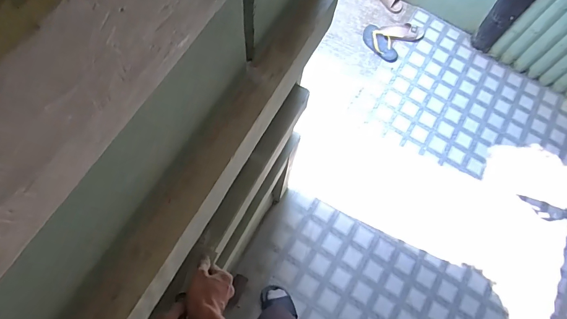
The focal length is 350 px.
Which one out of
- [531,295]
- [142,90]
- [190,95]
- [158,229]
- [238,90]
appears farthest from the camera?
[531,295]

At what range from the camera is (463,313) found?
140.4 centimetres

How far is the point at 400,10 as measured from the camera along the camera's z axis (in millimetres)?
1854

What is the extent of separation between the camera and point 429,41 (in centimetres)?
179.3

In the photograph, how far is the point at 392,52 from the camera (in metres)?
1.774

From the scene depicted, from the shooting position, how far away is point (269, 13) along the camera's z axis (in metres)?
0.396

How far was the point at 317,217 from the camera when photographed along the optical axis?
1.500 meters

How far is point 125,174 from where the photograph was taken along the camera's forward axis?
0.284m

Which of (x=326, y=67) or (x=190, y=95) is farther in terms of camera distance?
(x=326, y=67)

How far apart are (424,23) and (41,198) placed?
2.006m

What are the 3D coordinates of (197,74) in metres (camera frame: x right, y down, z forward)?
(-0.077, -0.076, 0.309)

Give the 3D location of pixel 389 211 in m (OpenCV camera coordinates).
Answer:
(0.496, 0.246, 1.633)

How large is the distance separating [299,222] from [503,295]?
888 mm

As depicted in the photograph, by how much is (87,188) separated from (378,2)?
192.3 centimetres

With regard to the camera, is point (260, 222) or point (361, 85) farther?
point (361, 85)

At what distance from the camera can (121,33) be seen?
0.145 m

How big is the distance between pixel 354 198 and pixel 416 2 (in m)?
1.110

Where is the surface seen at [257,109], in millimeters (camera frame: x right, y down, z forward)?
(-31, -60, 419)

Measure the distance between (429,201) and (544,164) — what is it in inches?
22.28

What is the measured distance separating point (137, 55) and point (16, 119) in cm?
5.9

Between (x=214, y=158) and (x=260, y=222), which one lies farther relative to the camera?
(x=260, y=222)

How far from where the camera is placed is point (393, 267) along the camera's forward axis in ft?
4.785

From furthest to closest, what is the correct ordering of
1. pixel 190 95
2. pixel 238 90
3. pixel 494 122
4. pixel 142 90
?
pixel 494 122 > pixel 238 90 > pixel 190 95 > pixel 142 90
